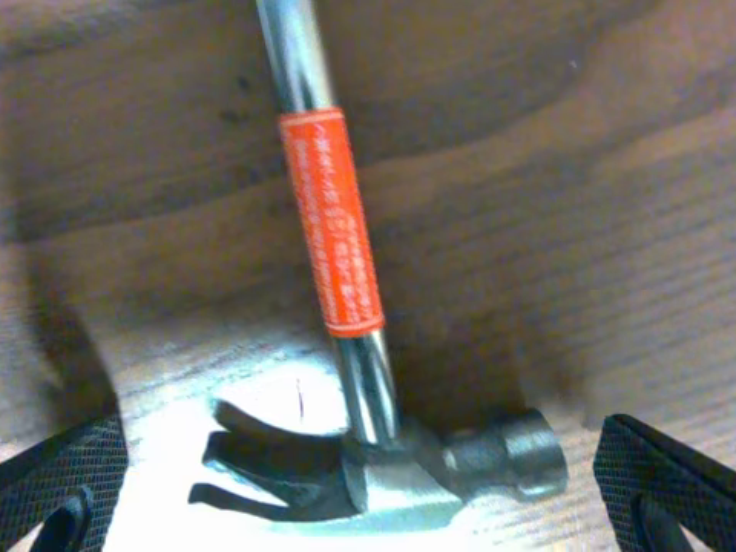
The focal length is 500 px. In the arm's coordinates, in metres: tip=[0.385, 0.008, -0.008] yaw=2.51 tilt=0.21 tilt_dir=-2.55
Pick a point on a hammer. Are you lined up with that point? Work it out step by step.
Hammer: pixel (385, 477)
Spot straight below the gripper: (354, 456)
Offset right in the picture ≈ 0.006 m
Offset up in the picture ≈ -0.001 m
Picture right, in the arm's axes = (cos(yaw), sin(yaw)) = (cos(2.51), sin(2.51)) = (-0.807, 0.590)
Picture up, in the arm's axes = (-sin(yaw), cos(yaw)) = (-0.590, -0.807)
Move = offset right × picture right + offset up × picture up = 0.006 × (-0.807, 0.590) + (-0.001) × (-0.590, -0.807) = (-0.004, 0.004) m
Goal = tip + move = (0.385, 0.008) + (-0.004, 0.004) = (0.381, 0.012) m
Length of the move = √((-0.004)² + 0.004²) = 0.006 m
Lined up (within 0.02 m)? 0.006 < 0.02, so yes
